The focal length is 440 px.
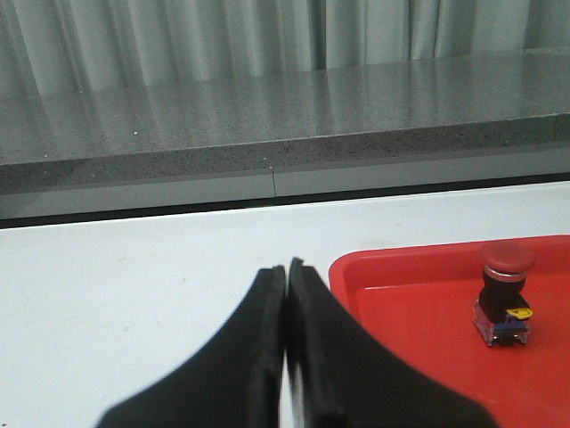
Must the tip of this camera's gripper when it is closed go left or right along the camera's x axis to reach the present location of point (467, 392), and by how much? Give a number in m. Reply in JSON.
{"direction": "right", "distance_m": 0.128}

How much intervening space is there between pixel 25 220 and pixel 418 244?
54.1cm

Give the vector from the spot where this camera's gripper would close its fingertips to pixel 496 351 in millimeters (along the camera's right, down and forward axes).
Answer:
(165, 88, 229)

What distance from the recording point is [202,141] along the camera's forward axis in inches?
24.36

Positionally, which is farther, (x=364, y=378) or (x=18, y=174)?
(x=18, y=174)

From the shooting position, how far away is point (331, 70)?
3.510 ft

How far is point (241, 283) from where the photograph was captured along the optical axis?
46.4cm

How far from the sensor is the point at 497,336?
0.341 meters

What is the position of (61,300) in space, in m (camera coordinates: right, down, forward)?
(-0.232, 0.109, 0.461)

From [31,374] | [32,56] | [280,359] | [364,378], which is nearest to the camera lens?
[364,378]

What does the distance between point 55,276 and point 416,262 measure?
1.296 feet

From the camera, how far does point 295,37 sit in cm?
108.3

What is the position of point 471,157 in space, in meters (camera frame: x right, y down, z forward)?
(0.251, -0.052, 0.595)

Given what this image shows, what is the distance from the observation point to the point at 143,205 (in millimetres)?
630

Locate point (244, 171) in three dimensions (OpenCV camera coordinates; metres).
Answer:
(-0.057, -0.034, 0.606)

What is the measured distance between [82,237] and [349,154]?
0.371m

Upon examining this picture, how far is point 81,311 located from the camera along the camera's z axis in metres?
0.442

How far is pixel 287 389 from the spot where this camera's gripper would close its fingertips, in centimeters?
24.1

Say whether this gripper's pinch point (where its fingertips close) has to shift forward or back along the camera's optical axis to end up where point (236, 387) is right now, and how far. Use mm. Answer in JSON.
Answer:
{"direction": "back", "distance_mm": 56}

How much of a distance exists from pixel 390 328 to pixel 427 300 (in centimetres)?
5.4

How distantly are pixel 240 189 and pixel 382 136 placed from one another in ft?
0.680

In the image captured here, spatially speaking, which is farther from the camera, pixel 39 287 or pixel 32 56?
pixel 32 56

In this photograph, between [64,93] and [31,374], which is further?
[64,93]

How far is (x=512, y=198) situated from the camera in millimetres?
590

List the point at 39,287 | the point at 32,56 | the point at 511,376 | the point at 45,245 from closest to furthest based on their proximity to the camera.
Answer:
1. the point at 511,376
2. the point at 39,287
3. the point at 45,245
4. the point at 32,56

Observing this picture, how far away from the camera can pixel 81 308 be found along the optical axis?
446 millimetres

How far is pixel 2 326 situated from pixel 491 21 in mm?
1191
